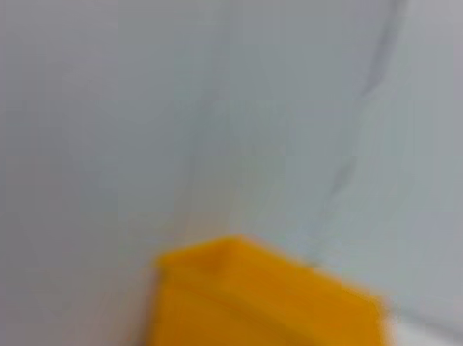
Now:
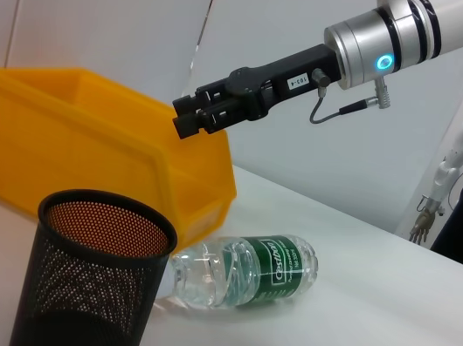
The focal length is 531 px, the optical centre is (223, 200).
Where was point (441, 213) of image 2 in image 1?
out of view
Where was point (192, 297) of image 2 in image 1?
out of view
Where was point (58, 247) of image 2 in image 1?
out of view
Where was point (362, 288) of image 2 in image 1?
out of view
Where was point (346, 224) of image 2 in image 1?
out of view
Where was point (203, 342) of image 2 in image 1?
out of view
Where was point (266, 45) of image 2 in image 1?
out of view
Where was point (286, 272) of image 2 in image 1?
out of view
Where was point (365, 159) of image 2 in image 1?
out of view
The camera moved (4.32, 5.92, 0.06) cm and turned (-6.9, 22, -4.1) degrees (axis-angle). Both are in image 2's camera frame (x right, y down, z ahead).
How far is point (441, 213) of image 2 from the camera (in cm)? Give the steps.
Match in image 1: out of view, so can't triangulate
Estimated depth ≈ 242.8 cm
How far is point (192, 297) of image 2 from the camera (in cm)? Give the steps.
Match in image 1: out of view, so can't triangulate
Estimated depth ≈ 43.5 cm
